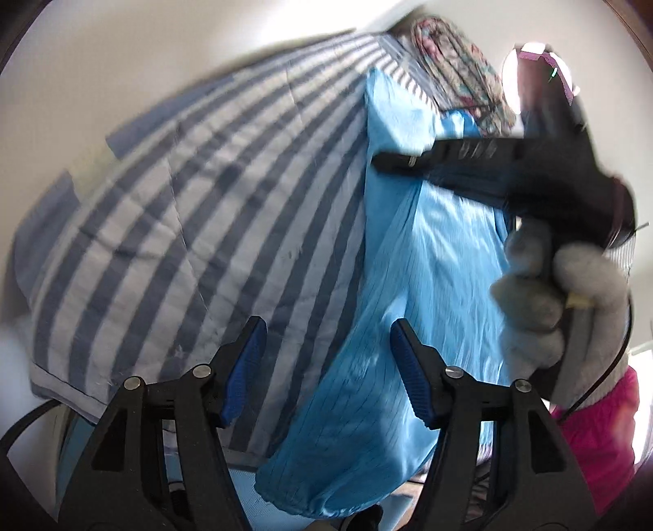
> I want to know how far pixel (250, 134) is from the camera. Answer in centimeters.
16.1 centimeters
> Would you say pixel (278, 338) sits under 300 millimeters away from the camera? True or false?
true
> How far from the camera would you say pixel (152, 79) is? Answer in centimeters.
9.0 centimeters
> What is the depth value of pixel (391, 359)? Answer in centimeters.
12.9 centimeters
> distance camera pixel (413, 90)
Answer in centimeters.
47.2 centimeters
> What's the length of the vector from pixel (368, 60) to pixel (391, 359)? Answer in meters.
0.492 meters
